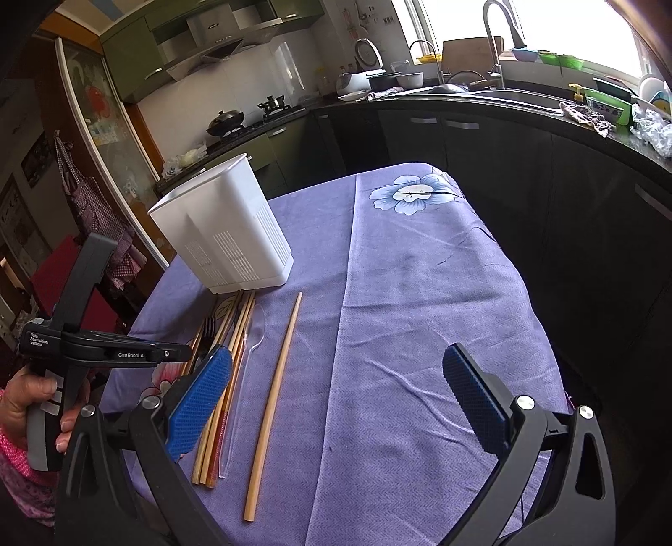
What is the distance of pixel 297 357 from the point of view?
0.771ft

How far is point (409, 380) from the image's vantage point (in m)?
0.182

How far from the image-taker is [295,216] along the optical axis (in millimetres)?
458

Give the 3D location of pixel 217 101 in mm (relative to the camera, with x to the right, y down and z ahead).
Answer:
(-1019, -1536, 1714)

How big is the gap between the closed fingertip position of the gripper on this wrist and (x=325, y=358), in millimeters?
103

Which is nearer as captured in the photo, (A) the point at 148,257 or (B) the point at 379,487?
(B) the point at 379,487

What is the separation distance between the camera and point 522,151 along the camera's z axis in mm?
470

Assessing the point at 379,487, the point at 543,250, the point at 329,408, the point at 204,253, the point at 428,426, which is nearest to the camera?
the point at 379,487

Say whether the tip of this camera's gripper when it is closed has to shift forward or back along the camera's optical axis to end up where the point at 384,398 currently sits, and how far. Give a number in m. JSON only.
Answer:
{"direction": "forward", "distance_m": 0.047}

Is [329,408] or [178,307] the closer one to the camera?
[329,408]

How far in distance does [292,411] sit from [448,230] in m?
0.268

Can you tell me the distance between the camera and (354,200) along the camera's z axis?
433mm

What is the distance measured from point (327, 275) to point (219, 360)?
0.221m

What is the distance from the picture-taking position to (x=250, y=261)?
303 mm

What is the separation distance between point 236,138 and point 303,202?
4.991 feet

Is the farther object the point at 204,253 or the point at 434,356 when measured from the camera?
the point at 204,253

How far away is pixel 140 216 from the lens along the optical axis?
3.806ft

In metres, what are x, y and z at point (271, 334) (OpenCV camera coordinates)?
(-0.067, 0.062, 0.270)

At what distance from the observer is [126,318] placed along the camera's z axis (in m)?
1.843

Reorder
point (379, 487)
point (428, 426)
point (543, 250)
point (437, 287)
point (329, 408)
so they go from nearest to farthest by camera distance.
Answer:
point (379, 487) → point (428, 426) → point (329, 408) → point (437, 287) → point (543, 250)

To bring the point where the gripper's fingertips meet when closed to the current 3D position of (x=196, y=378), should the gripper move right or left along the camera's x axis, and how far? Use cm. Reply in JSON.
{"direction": "left", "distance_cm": 5.1}

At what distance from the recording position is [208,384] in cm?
8.5

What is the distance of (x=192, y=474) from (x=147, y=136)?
2433 mm

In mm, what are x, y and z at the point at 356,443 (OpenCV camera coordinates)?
(16, 114, 151)

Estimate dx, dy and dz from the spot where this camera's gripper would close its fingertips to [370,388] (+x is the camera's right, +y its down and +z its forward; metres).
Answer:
(0.028, 0.050, 0.059)

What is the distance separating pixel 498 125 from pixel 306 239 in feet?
1.957

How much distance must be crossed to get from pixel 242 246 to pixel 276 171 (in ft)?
5.614
